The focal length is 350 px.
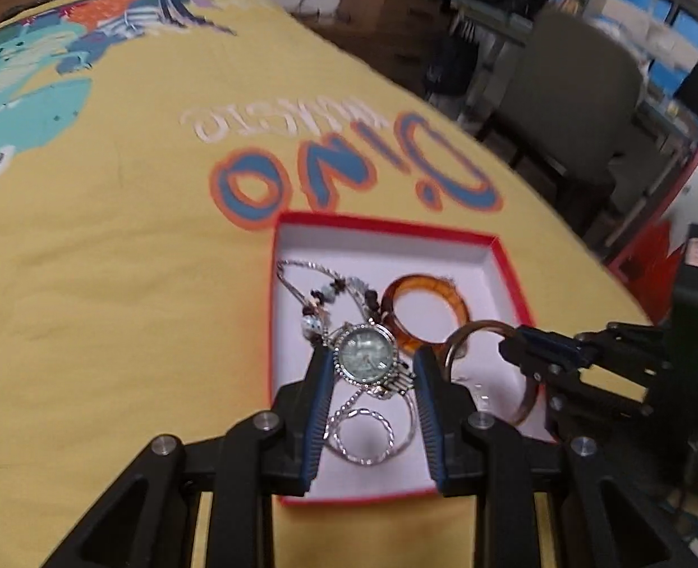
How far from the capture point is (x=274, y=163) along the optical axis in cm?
34.1

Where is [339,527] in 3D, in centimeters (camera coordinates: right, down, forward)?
(-0.9, 14.6, 16.9)

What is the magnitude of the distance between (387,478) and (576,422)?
0.398 ft

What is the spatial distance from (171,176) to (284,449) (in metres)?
0.311

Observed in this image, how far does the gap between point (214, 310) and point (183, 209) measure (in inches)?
4.21

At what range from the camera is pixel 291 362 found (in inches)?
9.04

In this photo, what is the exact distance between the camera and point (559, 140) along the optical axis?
798 mm

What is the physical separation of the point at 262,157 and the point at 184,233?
5.23 inches

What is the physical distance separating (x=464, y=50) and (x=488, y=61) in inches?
8.80

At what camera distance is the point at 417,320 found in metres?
0.274

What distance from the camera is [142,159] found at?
0.302m

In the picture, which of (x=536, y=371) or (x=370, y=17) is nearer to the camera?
(x=536, y=371)

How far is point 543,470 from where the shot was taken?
0.060 m

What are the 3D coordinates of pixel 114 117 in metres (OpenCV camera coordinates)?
(-0.321, -0.214, 0.343)

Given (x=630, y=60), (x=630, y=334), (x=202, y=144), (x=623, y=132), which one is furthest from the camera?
(x=623, y=132)

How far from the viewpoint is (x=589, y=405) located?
13.5cm

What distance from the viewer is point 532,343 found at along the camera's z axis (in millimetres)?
193

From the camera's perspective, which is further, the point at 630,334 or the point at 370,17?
the point at 370,17

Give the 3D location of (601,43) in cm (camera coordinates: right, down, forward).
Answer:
(62.8, -60.4, 53.0)

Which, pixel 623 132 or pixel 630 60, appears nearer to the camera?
pixel 630 60

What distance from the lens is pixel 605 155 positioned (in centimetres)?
73.2

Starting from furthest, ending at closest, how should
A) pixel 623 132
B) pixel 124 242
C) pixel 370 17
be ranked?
pixel 370 17 > pixel 623 132 > pixel 124 242

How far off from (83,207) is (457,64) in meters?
1.688
